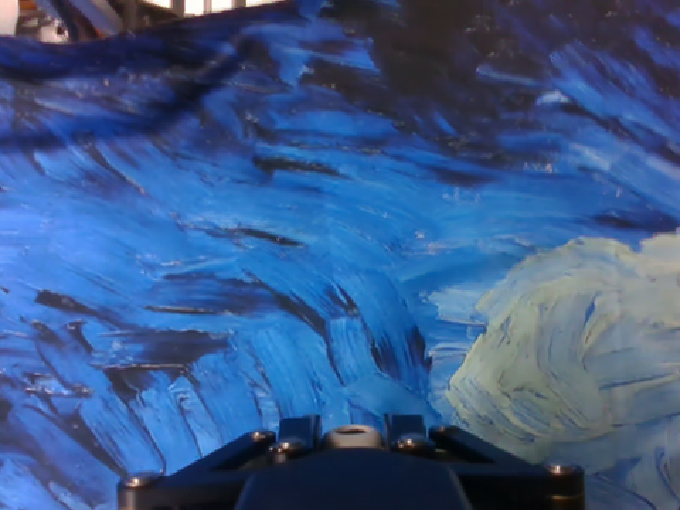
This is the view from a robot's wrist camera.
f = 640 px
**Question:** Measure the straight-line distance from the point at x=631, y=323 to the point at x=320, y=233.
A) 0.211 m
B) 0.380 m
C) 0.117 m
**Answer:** A

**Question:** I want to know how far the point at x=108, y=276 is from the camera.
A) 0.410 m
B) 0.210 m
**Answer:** A

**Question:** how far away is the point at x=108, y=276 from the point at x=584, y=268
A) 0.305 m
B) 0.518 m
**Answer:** A

